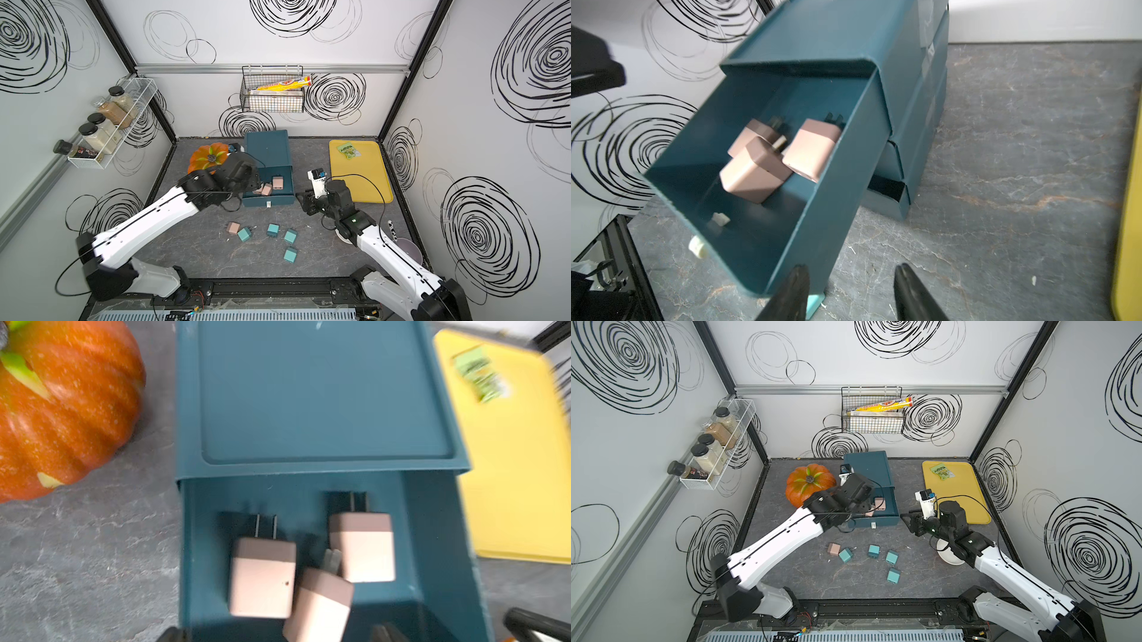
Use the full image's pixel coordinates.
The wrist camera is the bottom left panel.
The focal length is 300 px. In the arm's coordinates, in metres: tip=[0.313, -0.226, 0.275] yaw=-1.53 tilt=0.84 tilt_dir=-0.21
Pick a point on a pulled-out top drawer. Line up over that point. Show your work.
Pulled-out top drawer: at (442, 550)
Where the gripper would land: (236, 611)
Gap right in the picture ≈ 0.148 m
Gap up in the picture ≈ 0.037 m
Picture right, in the arm's axes = (cos(yaw), sin(yaw)) = (cos(-1.53), sin(-1.53)) = (0.041, -0.999)
Picture up, in the arm's axes = (-sin(yaw), cos(yaw)) = (0.999, 0.041)
Move = gap right × picture right + gap up × picture up = 0.148 × (0.041, -0.999) + 0.037 × (0.999, 0.041) = (0.043, -0.146) m
Target = tip + move = (0.313, -0.226) + (0.043, -0.146) = (0.356, -0.372) m
Length of the move = √(0.043² + (-0.146)²) = 0.152 m
Lined up already (within 0.02 m)? 0.152 ≥ 0.02, so no
